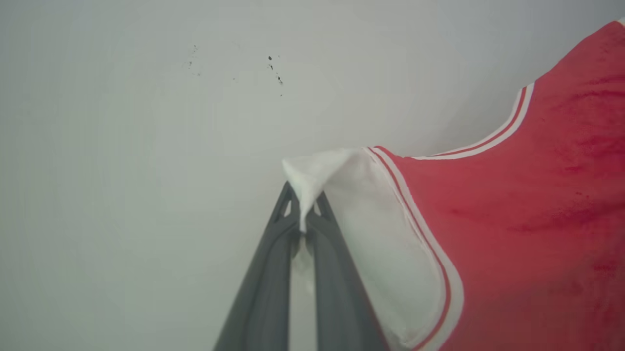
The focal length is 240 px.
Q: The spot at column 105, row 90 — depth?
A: Looks like 27.4 centimetres.
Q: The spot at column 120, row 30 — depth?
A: Looks like 26.5 centimetres.
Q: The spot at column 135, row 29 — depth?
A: Looks like 26.8 centimetres.
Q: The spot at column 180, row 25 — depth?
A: Looks like 27.9 centimetres.
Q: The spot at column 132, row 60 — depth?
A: Looks like 27.6 centimetres.
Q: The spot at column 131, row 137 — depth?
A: Looks like 28.6 centimetres.
